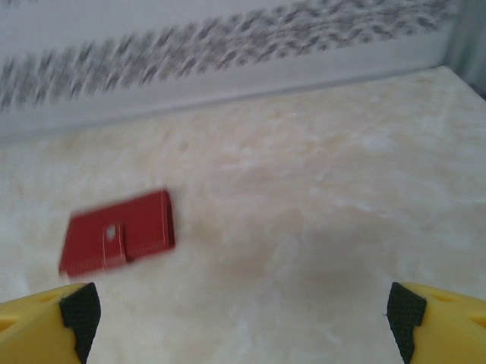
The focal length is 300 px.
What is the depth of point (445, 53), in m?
0.43
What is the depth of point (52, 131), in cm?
47.2
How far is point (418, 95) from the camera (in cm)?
37.7
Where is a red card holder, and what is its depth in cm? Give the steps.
Pixel: (107, 236)
Edge pixels: (63, 249), (173, 219)
Size in pixels = √((173 - 63)² + (249 - 219)²) = 114 px
Real size ≈ 10.7 cm
Distance = focal length · real size / size in pixels = 300 · 10.7 / 114 = 28.2 cm
